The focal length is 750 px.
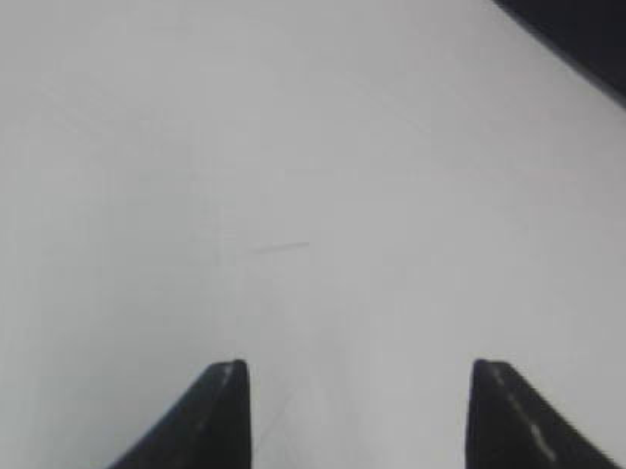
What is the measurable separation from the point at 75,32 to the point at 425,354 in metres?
0.355

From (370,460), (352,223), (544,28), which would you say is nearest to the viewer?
(370,460)

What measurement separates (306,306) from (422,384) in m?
0.076

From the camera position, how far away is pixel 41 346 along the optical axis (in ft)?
1.342

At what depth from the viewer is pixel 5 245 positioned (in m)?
0.448

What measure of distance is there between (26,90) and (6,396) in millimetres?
228

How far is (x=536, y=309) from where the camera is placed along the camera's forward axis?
1.340ft

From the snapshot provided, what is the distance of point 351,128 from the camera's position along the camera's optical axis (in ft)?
1.612

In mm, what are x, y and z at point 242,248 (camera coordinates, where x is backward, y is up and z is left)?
(-440, -8, 41)

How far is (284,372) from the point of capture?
1.292 feet

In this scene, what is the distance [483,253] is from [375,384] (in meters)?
0.103

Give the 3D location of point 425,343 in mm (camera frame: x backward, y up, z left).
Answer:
(-400, -58, -60)

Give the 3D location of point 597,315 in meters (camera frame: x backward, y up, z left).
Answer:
(-0.405, -0.044, -0.154)

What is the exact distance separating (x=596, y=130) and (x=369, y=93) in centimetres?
15.1

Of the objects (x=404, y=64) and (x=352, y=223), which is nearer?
(x=352, y=223)

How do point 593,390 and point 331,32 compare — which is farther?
point 331,32

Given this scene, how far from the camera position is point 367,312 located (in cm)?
41.2

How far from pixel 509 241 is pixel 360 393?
0.129 meters

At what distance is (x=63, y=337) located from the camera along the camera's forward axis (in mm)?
411

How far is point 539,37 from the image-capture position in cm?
53.6

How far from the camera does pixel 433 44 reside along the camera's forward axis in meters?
0.536

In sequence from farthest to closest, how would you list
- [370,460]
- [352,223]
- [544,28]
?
[544,28] > [352,223] > [370,460]

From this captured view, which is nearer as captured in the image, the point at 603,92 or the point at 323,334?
the point at 323,334
